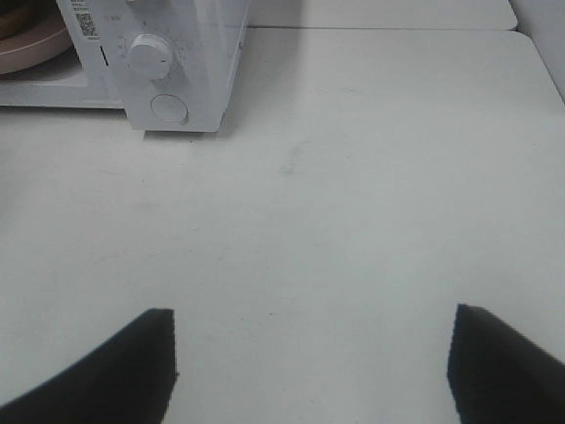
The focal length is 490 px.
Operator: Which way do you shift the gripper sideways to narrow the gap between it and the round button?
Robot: left
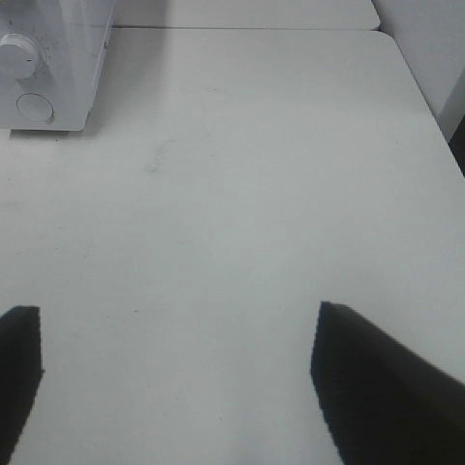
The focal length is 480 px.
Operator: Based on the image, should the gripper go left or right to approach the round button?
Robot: left
